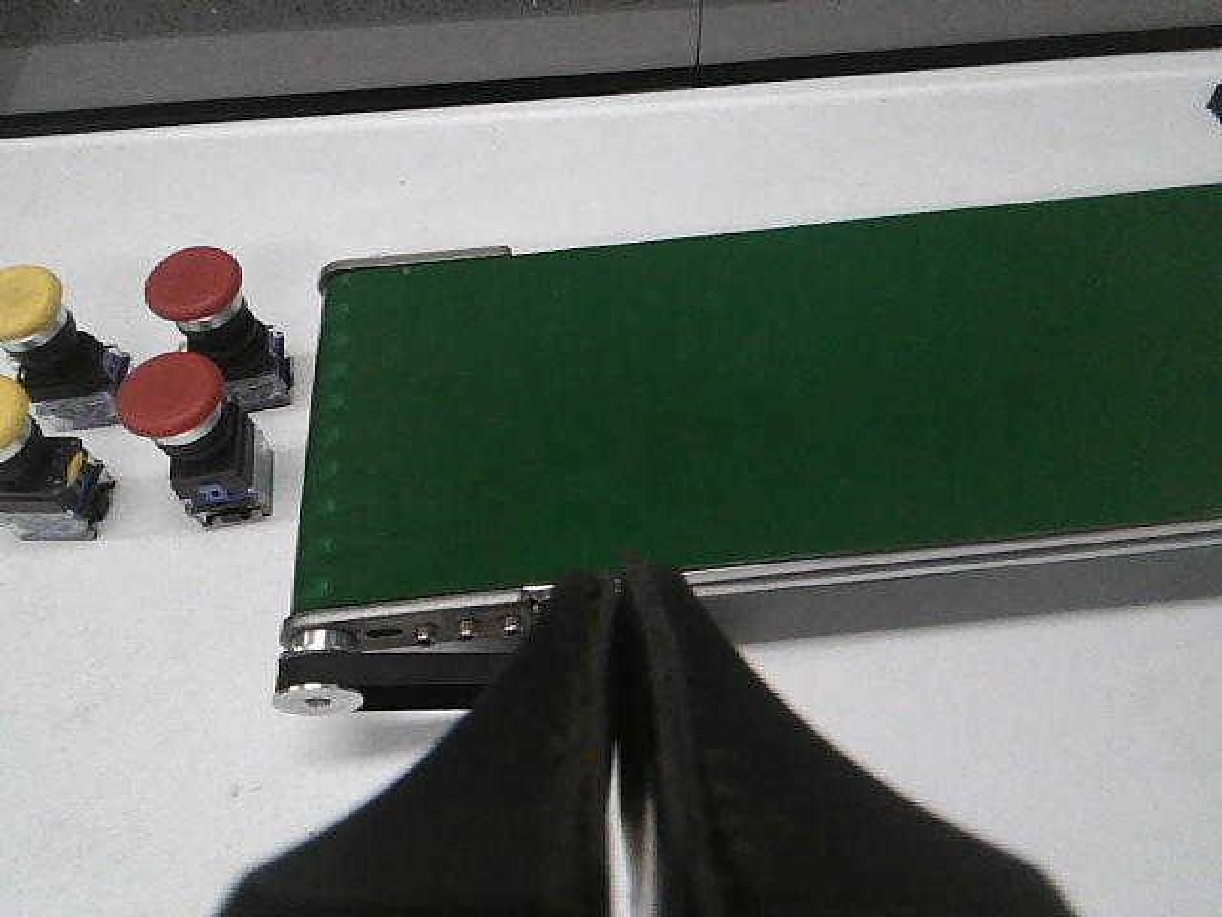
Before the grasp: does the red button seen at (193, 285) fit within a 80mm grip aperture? yes
